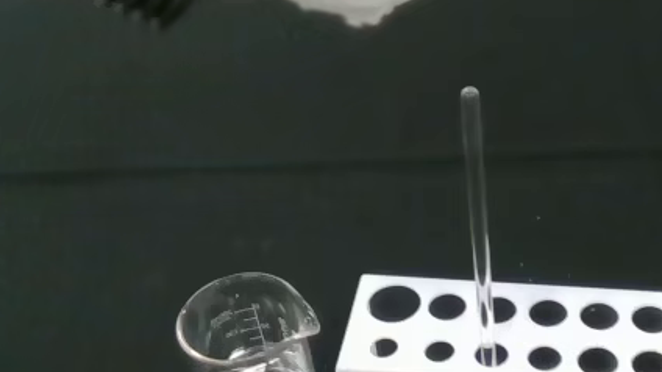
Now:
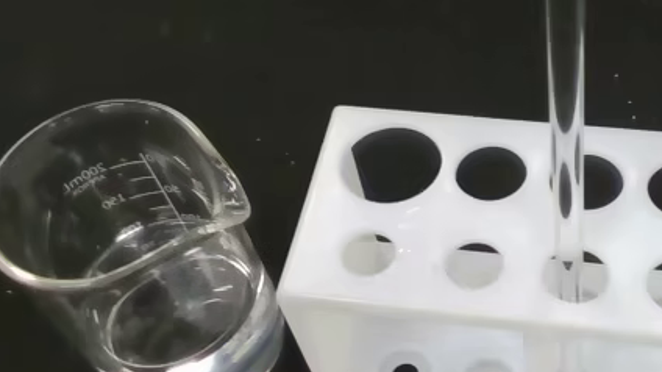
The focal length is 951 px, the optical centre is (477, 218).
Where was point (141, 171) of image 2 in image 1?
[250, 314]
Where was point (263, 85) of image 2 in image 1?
[303, 273]
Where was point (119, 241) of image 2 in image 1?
[230, 358]
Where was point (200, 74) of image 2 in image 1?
[263, 267]
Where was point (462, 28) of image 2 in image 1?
[427, 238]
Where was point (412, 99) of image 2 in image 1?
hidden
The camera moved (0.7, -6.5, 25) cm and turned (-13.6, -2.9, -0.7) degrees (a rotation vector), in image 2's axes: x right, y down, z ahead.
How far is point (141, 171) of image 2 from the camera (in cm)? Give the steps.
Same point in image 1: (250, 314)
Lens distortion: small
Without the rotation = (250, 314) rotated by (13.6, 2.9, 0.7) degrees = (300, 85)
Shift in x = 300 - 141 = 159 px
Pixels from centre = 300 - 477 = -177 px
Depth = (focal length × move right - pixels from centre × move ahead) / shift = (951 × 0.7 - (-177) × 25) / 159 = (665.7 - (-4425)) / 159 = 5090.7 / 159 = 32.0 cm
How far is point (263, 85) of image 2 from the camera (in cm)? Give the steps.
Same point in image 1: (303, 273)
Lens distortion: small
Without the rotation = (303, 273) rotated by (13.6, 2.9, 0.7) degrees = (351, 44)
Shift in x = 351 - 263 = 88 px
Pixels from centre = 351 - 477 = -126 px
Depth = (focal length × move right - pixels from centre × move ahead) / shift = (951 × 0.7 - (-126) × 25) / 88 = (665.7 - (-3150)) / 88 = 3815.7 / 88 = 43.4 cm
